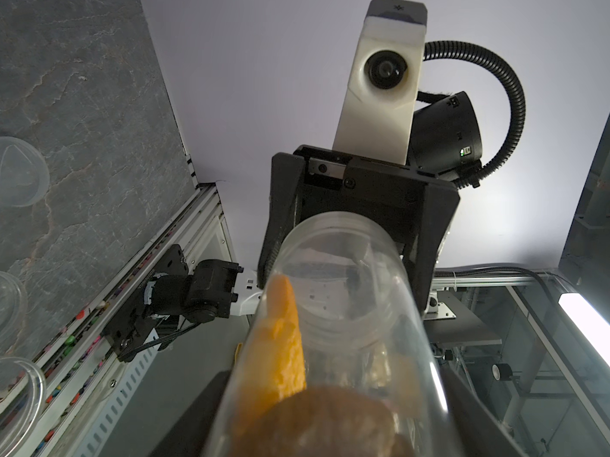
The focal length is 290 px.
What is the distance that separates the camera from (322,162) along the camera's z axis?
0.17 m

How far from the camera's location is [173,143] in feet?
1.90

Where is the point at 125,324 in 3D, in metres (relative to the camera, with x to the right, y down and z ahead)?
(-0.258, 0.129, 0.445)

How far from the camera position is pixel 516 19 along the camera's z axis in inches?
19.92

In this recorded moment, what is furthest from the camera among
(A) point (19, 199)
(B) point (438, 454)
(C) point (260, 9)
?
(C) point (260, 9)

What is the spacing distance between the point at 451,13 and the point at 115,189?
637 mm

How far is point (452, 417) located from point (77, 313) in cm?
44.2

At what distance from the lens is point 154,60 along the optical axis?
524 millimetres

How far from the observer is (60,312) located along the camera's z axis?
35.6 centimetres

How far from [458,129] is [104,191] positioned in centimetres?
44.0

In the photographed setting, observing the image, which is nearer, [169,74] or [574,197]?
[169,74]

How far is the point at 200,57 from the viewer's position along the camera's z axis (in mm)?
588

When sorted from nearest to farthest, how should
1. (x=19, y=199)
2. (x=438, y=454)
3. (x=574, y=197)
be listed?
(x=438, y=454)
(x=19, y=199)
(x=574, y=197)

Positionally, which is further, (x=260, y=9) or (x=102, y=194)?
(x=260, y=9)

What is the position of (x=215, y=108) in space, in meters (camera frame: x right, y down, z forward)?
(-0.192, -0.245, 0.641)

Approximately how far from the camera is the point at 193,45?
57.7 cm

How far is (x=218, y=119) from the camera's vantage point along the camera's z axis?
65.3 cm

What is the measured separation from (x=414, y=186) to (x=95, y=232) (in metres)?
0.42

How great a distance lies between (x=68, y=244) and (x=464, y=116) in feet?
1.43

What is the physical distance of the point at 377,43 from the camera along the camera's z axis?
127 millimetres

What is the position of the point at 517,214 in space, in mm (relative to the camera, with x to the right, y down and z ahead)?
(534, -34, 687)

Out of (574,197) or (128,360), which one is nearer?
(128,360)

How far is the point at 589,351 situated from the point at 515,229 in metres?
0.28
